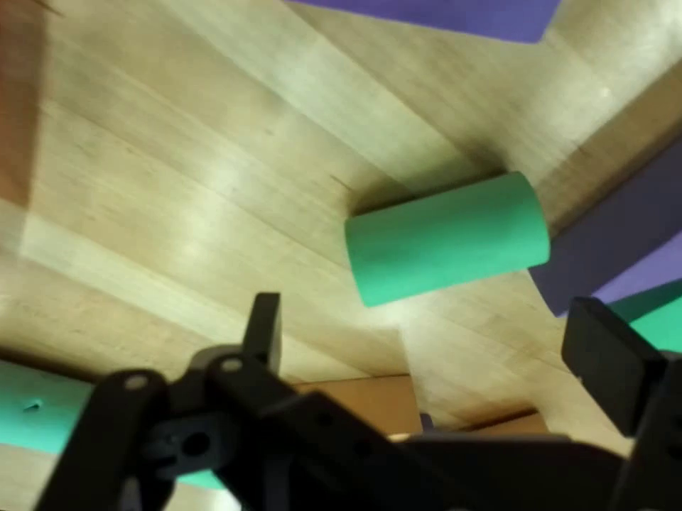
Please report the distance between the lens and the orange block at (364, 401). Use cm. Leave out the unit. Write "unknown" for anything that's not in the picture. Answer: 29.7
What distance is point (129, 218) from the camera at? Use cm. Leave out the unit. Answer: 22.0
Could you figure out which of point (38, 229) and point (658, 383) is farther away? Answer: point (38, 229)
